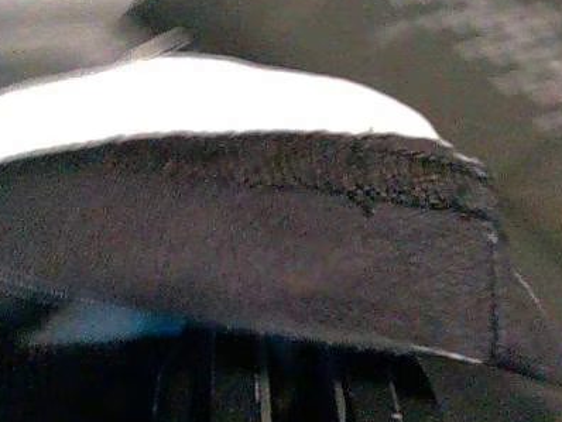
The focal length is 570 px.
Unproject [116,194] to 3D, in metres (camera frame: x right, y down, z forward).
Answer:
(-0.020, -0.002, 0.068)

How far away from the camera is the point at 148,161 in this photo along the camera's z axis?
2.75 inches

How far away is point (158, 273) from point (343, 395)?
0.026 m

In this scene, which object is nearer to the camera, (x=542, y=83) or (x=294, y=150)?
(x=294, y=150)

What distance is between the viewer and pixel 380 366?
0.069m

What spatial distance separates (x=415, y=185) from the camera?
72 mm

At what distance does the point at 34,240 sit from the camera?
6.6 cm

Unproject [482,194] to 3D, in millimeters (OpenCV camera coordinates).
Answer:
(24, -2, 73)

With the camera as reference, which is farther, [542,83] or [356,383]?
[542,83]

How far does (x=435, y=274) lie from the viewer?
68 mm

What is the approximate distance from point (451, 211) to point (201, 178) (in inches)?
1.19

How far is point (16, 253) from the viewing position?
0.066m

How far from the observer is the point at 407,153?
73mm

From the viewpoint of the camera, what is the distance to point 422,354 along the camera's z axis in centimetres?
6.6

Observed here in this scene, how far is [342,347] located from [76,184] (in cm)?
3.7

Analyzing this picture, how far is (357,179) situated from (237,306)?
0.021m

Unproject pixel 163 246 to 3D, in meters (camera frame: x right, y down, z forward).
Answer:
(-0.014, 0.004, 0.065)

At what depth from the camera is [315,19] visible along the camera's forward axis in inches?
9.55

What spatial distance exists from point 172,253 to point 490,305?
36 mm

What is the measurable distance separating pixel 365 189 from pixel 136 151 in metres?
0.029
